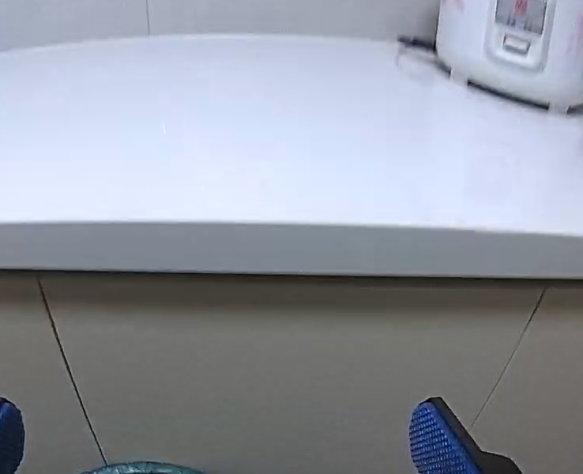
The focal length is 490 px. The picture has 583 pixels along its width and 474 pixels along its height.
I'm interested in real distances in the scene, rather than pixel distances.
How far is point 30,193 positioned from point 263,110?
0.222 metres

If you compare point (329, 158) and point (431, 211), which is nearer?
point (431, 211)

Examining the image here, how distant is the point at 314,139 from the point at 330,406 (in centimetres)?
22.5

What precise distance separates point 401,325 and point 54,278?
0.836 ft

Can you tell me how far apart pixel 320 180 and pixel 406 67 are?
36.4 cm

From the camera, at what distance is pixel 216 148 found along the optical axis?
362 mm

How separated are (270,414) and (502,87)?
448 millimetres

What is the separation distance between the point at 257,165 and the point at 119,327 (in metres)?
0.158

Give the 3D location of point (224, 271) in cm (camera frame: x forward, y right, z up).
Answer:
(29.9, -4.1, -2.1)

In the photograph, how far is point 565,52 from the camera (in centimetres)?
47.3

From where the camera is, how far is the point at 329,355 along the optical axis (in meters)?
0.365

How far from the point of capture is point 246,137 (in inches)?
15.06

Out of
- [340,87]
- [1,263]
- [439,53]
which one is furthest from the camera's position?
[439,53]

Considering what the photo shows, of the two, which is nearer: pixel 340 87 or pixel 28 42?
pixel 340 87

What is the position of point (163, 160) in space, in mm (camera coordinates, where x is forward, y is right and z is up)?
(342, -91, 56)

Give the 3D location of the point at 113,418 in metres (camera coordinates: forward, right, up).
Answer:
(0.413, -0.165, -0.171)

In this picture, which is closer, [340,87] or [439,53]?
[340,87]

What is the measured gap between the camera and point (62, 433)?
429mm

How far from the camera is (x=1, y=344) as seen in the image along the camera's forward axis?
13.86 inches

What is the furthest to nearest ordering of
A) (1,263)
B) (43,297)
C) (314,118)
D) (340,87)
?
1. (340,87)
2. (314,118)
3. (43,297)
4. (1,263)

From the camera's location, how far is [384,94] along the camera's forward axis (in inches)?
19.81

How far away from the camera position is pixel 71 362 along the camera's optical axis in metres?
0.366

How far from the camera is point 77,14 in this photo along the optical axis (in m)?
0.675
